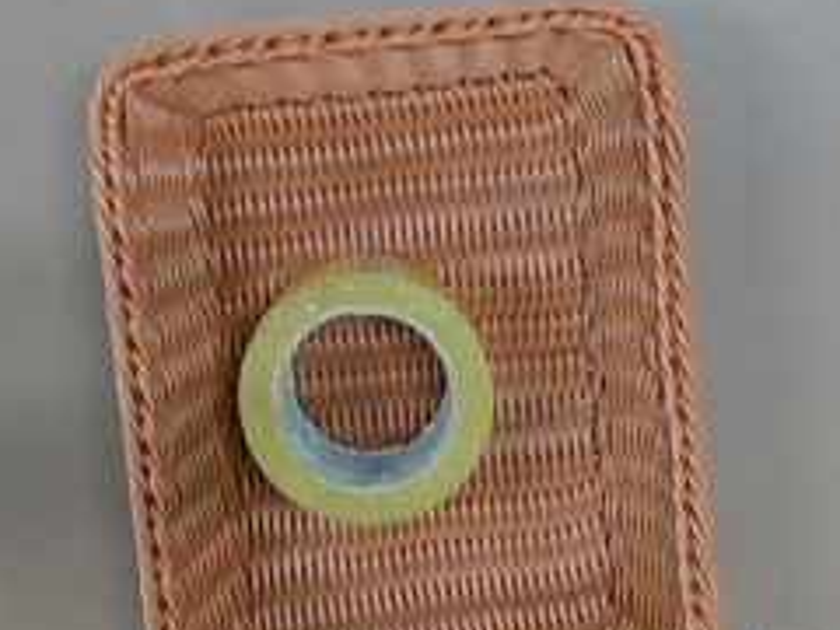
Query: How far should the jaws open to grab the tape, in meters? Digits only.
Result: 0.109
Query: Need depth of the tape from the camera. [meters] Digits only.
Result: 0.592
